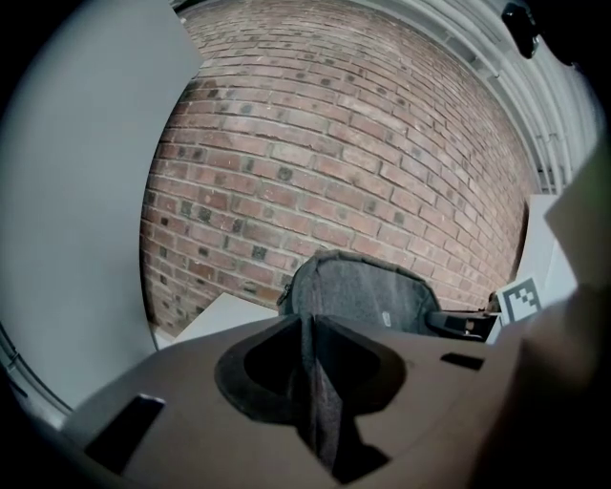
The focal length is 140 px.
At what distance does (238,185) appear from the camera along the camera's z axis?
1.225 feet

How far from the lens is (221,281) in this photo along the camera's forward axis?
0.426 metres

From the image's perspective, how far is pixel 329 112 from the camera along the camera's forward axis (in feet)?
1.098

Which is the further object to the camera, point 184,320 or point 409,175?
point 184,320

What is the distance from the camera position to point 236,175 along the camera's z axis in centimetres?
36.7

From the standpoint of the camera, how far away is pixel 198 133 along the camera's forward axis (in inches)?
13.14

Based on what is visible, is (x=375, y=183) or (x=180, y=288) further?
(x=180, y=288)

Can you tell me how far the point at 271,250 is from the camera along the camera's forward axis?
0.410m

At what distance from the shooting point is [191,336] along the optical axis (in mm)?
240

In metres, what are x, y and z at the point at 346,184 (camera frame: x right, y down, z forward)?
(0.117, -0.169, 0.381)

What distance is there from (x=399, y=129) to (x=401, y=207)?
26.4 centimetres

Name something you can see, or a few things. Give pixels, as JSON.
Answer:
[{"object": "backpack", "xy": [363, 292]}, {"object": "grey fabric strap", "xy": [325, 416]}]

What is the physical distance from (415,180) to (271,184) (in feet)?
1.482

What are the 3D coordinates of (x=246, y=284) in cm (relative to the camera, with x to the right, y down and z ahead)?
(-18.2, 12.5, 42.9)

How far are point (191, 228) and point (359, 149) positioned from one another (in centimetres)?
56.8

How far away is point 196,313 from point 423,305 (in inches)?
27.01

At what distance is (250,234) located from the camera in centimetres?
40.0
